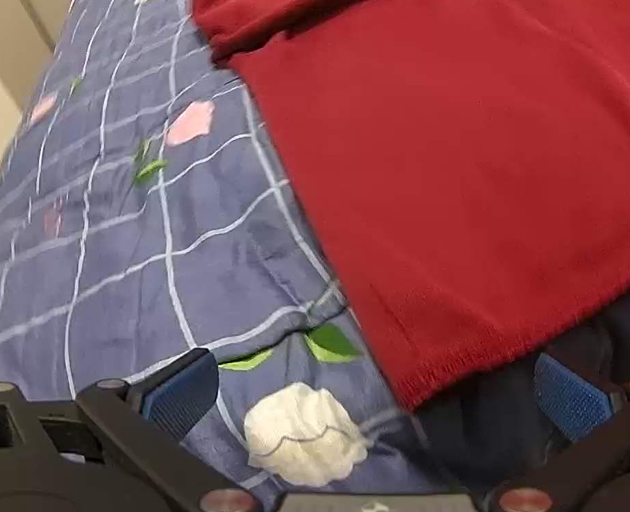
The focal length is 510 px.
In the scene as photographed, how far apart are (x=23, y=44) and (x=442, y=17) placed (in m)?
1.923

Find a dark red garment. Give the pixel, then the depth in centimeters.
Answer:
[509, 132], 21.9 centimeters

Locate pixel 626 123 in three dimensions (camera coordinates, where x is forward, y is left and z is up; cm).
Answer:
(19.3, -14.0, 6.0)

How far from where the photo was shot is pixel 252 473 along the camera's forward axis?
6.66 inches

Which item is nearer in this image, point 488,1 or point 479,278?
point 479,278

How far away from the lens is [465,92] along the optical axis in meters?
0.249

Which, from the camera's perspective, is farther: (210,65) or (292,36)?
(210,65)

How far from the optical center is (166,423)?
0.111 metres

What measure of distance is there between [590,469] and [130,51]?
23.14 inches

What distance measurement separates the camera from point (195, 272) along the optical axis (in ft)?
0.786

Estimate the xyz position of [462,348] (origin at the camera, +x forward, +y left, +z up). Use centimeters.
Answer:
(16.1, -4.8, -3.1)

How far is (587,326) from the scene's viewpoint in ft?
0.546

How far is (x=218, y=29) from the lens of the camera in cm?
42.2

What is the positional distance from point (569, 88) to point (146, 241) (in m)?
0.239

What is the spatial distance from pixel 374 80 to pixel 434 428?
20.2 cm

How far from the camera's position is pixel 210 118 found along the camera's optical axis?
1.116 ft

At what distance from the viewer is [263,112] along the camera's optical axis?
302 millimetres

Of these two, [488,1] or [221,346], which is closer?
[221,346]

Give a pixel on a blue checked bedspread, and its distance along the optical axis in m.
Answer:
(98,250), 0.289 m
